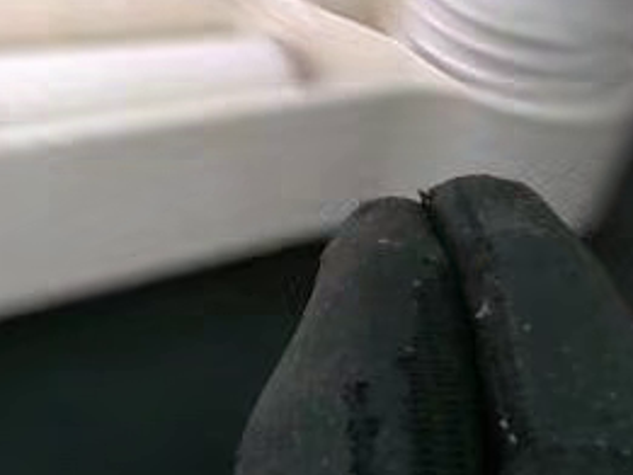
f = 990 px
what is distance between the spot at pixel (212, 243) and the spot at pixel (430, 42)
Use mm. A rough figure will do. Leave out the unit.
62

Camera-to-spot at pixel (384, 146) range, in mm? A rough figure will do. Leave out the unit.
211

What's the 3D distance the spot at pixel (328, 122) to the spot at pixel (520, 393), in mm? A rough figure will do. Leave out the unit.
141

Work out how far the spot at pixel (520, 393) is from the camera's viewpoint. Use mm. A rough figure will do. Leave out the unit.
65

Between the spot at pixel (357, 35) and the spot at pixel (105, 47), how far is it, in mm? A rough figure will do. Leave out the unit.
53

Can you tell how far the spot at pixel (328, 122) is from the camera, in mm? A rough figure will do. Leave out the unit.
201

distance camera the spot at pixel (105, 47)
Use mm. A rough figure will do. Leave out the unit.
206

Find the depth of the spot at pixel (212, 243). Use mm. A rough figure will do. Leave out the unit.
207

